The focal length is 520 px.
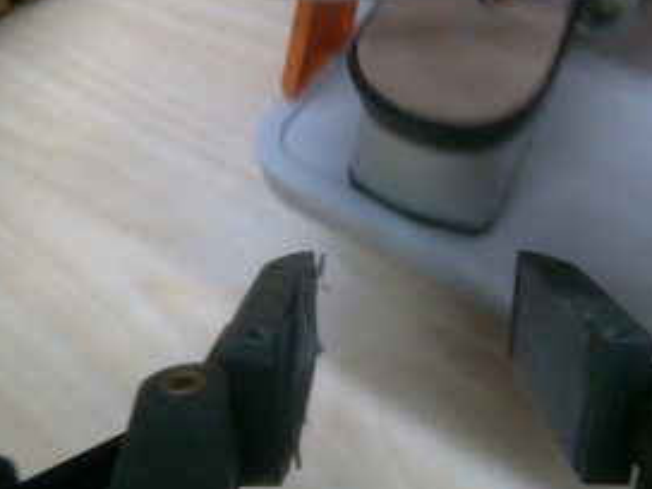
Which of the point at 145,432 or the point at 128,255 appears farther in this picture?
the point at 128,255

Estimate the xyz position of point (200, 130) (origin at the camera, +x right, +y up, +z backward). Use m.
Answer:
(-0.048, 0.044, -0.208)

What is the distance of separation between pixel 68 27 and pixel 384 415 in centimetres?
21.7

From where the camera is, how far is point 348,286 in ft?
0.560

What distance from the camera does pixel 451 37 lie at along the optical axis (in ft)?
0.425

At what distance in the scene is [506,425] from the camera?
0.475ft

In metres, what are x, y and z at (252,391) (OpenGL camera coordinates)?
(-0.010, -0.021, -0.073)

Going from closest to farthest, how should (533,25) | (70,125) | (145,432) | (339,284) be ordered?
(145,432) → (533,25) → (339,284) → (70,125)

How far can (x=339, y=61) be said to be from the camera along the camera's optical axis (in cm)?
19.7

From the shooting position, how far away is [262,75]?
0.216 meters

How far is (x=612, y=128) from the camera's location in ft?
0.563

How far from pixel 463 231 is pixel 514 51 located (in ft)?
0.183

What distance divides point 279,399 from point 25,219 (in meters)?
0.166

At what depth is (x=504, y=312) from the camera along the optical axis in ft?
0.506

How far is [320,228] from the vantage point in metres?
0.182

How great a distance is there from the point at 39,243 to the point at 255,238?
0.260ft

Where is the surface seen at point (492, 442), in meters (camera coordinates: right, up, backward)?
(0.047, -0.056, -0.143)

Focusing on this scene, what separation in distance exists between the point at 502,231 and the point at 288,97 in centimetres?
9.1

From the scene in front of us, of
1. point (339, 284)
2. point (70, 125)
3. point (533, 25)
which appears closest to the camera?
point (533, 25)

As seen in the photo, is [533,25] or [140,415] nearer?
[140,415]

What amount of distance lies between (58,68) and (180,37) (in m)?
0.053

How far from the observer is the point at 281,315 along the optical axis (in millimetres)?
80

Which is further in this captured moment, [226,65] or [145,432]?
[226,65]
